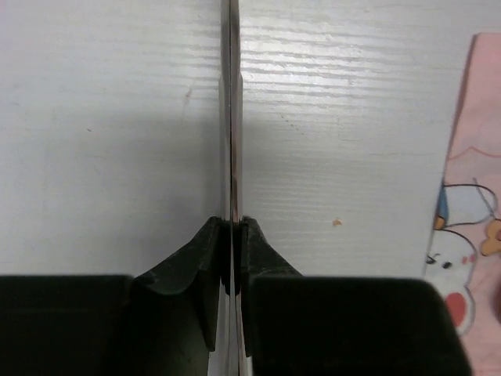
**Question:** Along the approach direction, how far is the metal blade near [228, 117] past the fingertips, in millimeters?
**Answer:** 32 millimeters

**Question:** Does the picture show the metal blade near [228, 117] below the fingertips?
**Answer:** no

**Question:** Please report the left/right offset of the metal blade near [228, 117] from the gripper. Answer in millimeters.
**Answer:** left: 2 millimeters

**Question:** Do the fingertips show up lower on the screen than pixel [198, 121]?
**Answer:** yes

